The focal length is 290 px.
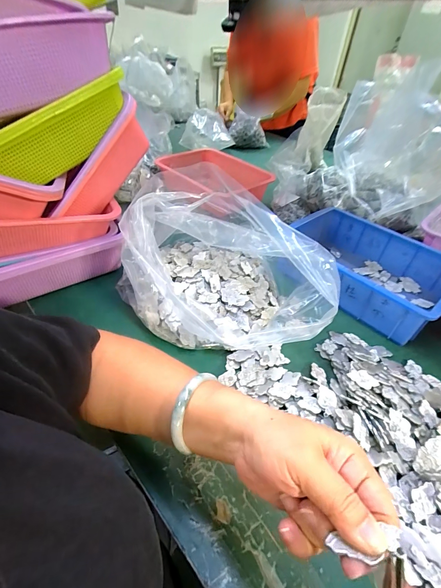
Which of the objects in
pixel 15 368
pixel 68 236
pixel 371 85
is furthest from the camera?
pixel 371 85

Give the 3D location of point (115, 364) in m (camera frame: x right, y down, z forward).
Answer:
(-0.100, 0.067, 0.274)

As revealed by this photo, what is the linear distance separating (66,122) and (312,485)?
1.543 ft

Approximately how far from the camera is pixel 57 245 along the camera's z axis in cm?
46.4

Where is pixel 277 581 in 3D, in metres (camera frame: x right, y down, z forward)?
(0.051, 0.259, 0.261)

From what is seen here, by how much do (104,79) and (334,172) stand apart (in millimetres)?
587

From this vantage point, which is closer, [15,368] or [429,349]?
[15,368]

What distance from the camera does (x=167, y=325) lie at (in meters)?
0.446

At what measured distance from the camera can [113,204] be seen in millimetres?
506

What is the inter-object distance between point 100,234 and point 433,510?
562 millimetres

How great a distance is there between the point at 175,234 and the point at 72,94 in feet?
0.903

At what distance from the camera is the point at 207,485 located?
313 millimetres

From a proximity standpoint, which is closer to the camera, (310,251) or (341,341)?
(310,251)

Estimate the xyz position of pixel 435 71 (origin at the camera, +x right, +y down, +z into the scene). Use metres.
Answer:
(0.441, -0.458, 0.596)

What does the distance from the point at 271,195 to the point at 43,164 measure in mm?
578

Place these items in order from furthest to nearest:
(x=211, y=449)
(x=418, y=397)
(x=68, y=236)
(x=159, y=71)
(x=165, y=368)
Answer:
(x=159, y=71) → (x=68, y=236) → (x=418, y=397) → (x=165, y=368) → (x=211, y=449)

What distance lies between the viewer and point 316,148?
94.9cm

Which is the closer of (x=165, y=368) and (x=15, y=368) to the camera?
(x=15, y=368)

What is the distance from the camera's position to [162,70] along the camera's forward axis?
1.198 m

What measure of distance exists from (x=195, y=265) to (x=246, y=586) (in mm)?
400

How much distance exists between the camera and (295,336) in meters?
0.376

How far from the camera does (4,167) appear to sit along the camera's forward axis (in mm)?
378

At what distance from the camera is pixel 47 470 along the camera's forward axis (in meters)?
0.161
